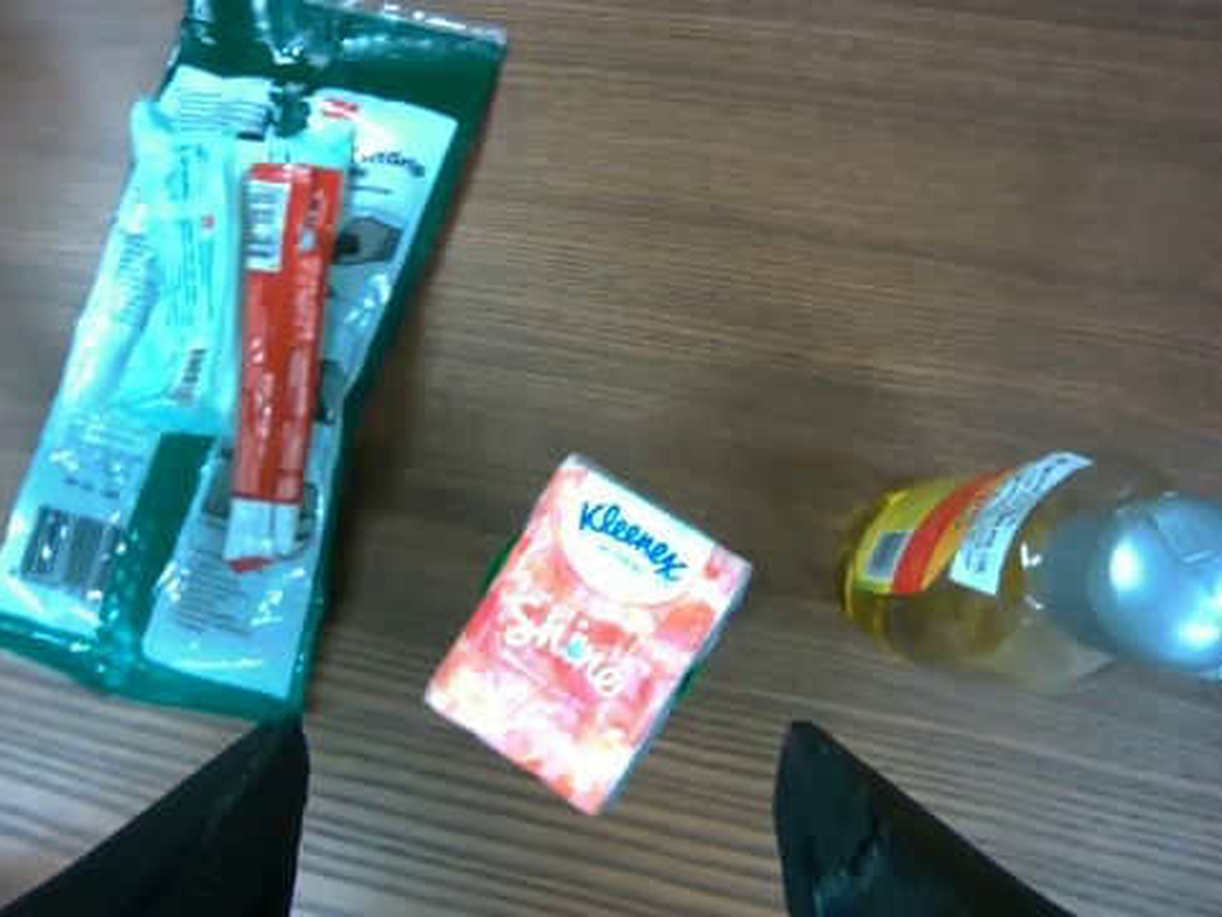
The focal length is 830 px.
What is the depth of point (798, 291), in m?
0.317
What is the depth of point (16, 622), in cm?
32.2
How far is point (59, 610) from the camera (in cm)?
32.2
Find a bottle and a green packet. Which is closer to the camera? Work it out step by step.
Bottle: pixel (1032, 571), depth ≈ 16.5 cm
Green packet: pixel (115, 599), depth ≈ 32.2 cm
Compare the depths: 16.5 < 32.2
Closer to the camera: bottle
